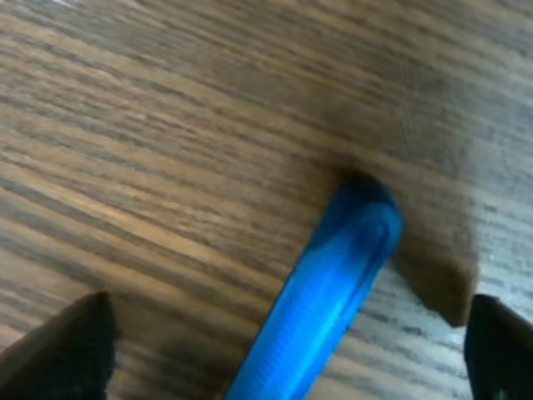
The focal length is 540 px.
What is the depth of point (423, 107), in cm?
8.1
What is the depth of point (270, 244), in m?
0.090
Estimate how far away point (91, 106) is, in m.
0.079
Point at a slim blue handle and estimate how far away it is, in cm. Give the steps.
Position in the image: (349, 247)
Edges: (280, 296), (342, 331)
Size in pixels = √((342 - 280)² + (331 - 296)²) = 71 px
True size ≈ 1.1 cm
Distance from the camera = focal length · true size / size in pixels = 540 · 1.1 / 71 = 8.4 cm
